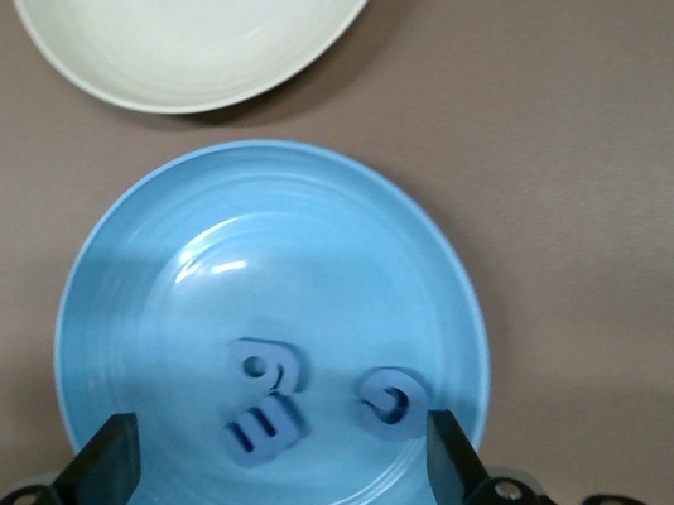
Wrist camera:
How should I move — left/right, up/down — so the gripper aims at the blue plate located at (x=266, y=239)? Jog 1.2 cm to the left and 5.1 cm up.
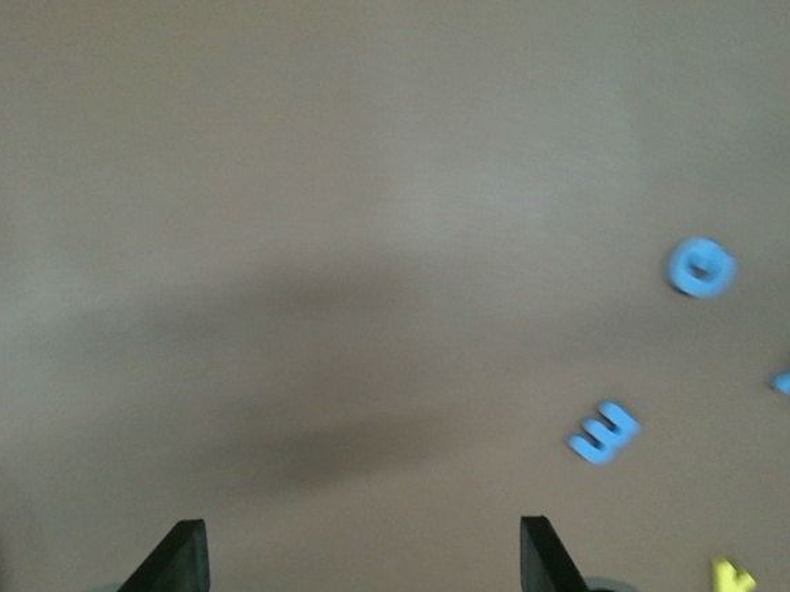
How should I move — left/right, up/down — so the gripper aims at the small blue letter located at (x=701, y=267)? Jog 18.5 cm to the right and 8.0 cm up.
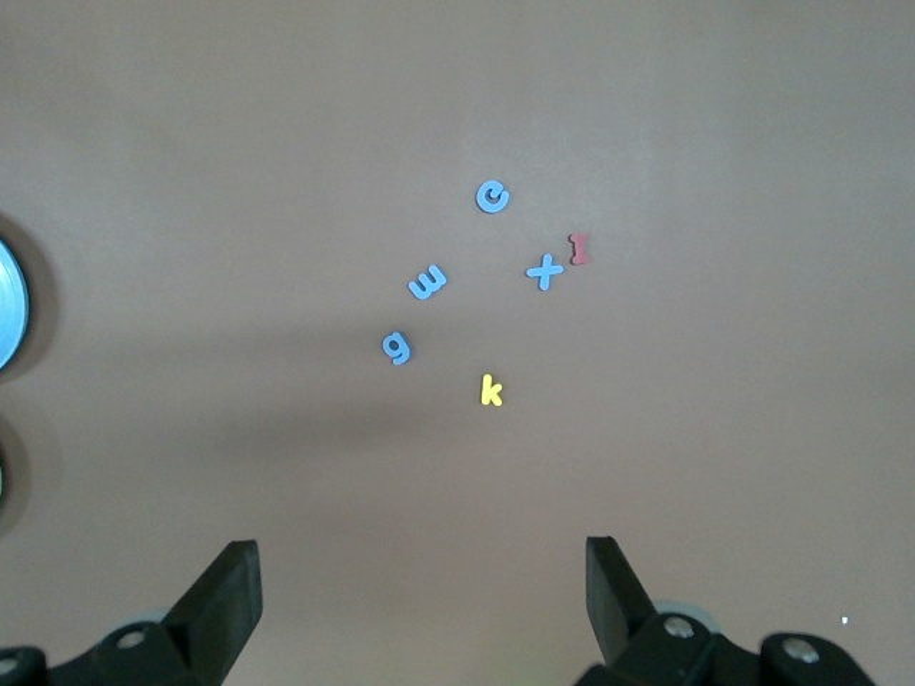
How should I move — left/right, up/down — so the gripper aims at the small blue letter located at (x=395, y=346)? Jog 5.5 cm to the left and 0.8 cm up.
